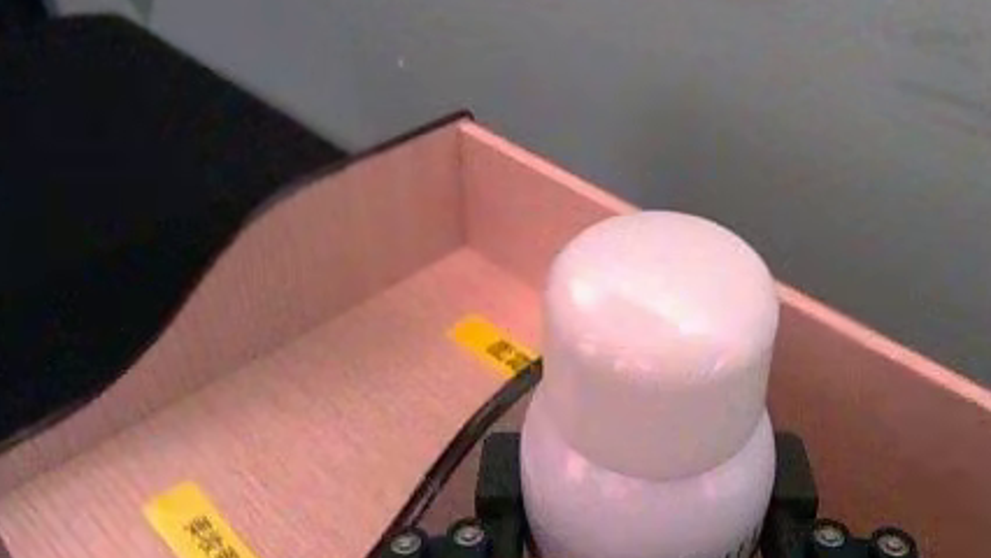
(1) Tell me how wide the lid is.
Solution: Side to side, the width of the lid is about 3.1cm.
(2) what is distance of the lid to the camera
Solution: The picture puts the lid at a depth of 12.1cm.
